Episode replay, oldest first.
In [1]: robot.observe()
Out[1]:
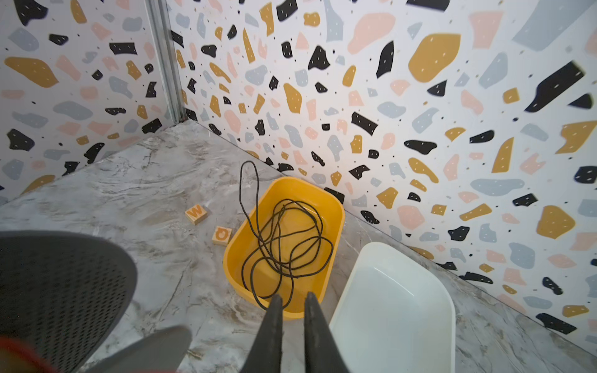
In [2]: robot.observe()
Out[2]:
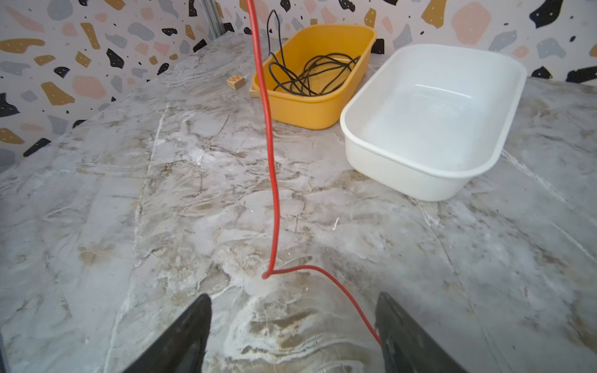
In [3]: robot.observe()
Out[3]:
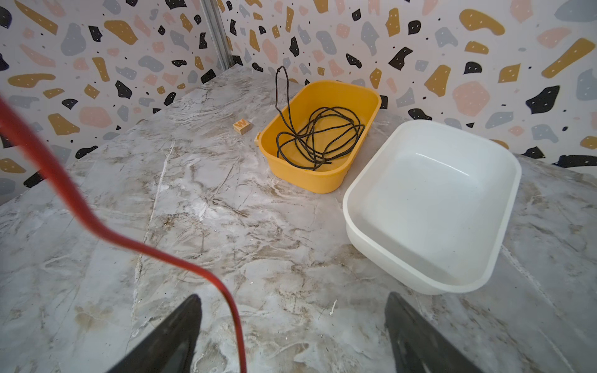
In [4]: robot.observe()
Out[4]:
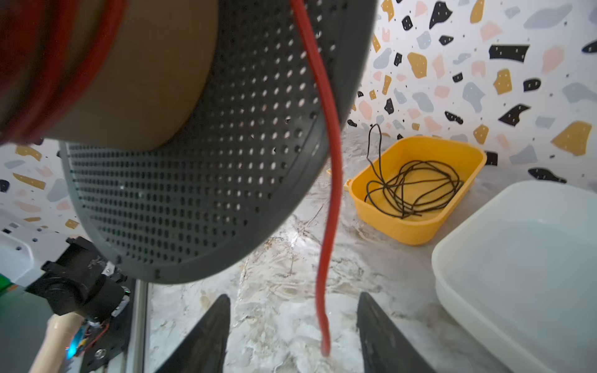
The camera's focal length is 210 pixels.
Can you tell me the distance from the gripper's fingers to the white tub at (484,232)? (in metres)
0.364m
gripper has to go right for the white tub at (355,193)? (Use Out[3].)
Yes
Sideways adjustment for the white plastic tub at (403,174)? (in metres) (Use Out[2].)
0.121m right
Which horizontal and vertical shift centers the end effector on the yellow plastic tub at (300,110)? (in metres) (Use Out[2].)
0.015m right, then 0.039m up
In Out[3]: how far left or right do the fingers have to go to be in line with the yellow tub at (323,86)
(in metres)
0.071m right
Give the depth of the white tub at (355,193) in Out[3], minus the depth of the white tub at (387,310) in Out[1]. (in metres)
-0.079m
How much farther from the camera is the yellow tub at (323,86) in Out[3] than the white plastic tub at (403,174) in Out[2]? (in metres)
0.234m
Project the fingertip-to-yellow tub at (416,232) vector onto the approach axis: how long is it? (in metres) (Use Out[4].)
0.190m
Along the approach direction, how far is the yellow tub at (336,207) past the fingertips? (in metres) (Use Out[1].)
0.311m
